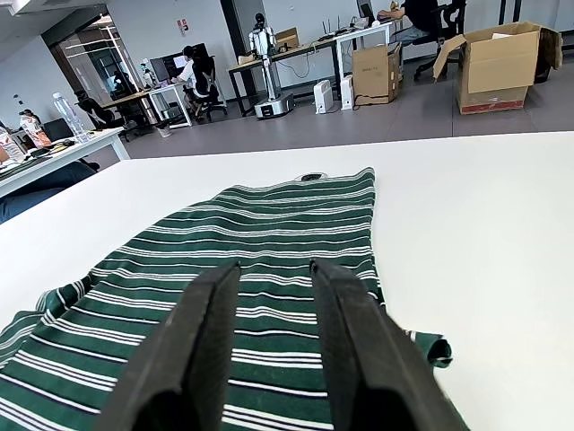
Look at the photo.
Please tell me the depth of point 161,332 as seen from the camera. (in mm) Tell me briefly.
It's roughly 64 millimetres from the lens.
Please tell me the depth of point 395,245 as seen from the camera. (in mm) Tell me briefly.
It's roughly 254 millimetres from the lens.
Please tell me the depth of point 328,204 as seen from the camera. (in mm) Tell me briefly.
It's roughly 336 millimetres from the lens.
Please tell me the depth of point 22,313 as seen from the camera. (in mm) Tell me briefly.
It's roughly 288 millimetres from the lens.
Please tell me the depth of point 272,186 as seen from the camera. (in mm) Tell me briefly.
It's roughly 418 millimetres from the lens.
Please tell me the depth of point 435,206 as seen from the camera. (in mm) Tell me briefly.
It's roughly 281 millimetres from the lens.
